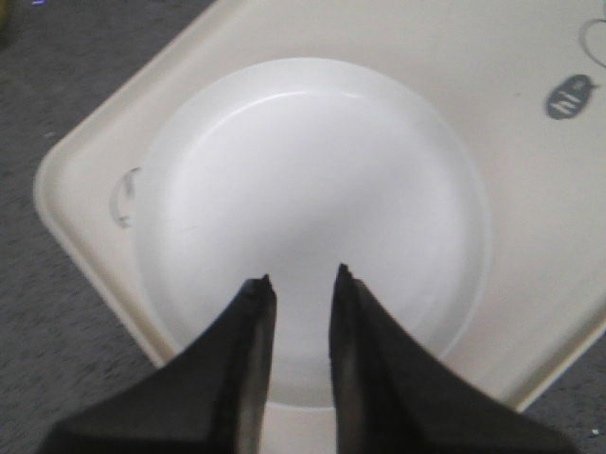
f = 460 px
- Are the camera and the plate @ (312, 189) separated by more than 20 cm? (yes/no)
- yes
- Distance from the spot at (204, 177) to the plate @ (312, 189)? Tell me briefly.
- 6.4 cm or so.
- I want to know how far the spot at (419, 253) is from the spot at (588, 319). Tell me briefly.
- roughly 8.4 cm
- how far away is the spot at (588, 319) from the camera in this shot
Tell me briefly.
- The camera is 22.4 cm from the spot at (588, 319).
